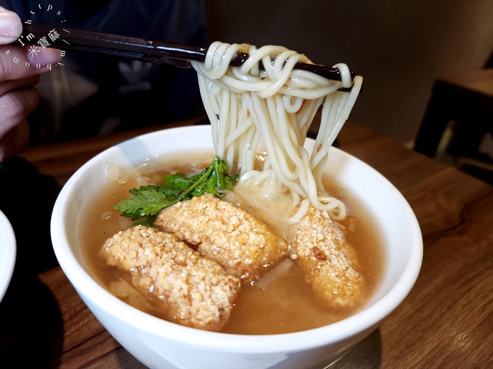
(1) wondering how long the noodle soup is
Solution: Around 15 centimeters.
